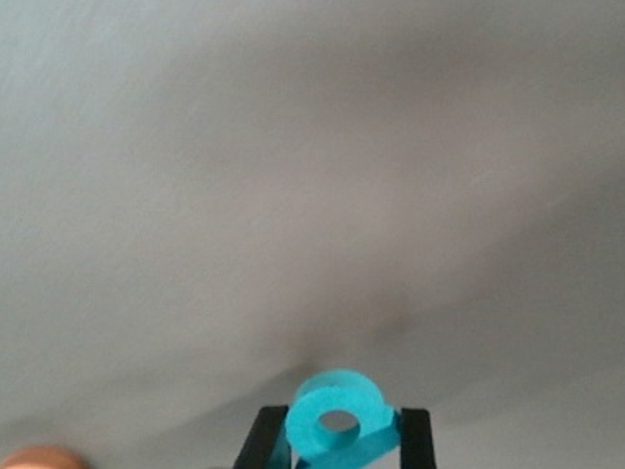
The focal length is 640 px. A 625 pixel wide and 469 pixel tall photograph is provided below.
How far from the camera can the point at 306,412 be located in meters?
0.14

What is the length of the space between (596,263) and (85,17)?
139 mm

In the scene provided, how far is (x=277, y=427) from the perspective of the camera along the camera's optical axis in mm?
150

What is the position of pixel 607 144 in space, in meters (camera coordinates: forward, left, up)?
(0.151, -0.074, 0.023)

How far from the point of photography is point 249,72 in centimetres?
14.9

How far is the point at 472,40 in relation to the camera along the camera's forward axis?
0.14 metres

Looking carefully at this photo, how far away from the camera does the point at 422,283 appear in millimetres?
165

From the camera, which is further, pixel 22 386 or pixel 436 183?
pixel 22 386

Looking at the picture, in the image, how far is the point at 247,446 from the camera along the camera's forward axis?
0.14 metres

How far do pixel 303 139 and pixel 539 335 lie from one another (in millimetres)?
84

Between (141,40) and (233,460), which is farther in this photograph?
(233,460)

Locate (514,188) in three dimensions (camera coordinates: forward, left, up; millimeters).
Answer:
(156, -51, 12)

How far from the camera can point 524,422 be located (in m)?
0.18

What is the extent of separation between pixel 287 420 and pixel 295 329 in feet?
0.10

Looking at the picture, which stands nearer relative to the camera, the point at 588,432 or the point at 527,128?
the point at 527,128

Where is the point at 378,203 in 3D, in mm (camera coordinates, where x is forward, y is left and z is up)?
(158, -17, 8)

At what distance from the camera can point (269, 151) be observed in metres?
0.15

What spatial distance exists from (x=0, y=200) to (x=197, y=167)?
0.155ft

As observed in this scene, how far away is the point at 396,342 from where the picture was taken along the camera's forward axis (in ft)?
0.56

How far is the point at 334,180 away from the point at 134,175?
4.8 centimetres

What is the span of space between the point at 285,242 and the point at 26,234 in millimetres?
62
